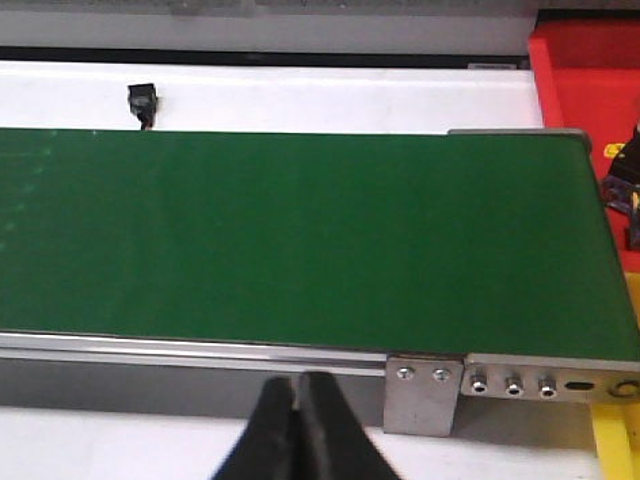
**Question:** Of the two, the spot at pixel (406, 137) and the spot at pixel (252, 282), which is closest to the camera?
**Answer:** spot at pixel (252, 282)

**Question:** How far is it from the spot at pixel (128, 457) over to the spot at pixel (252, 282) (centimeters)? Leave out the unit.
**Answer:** 11.3

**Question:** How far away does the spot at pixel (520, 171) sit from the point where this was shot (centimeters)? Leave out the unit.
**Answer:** 36.1

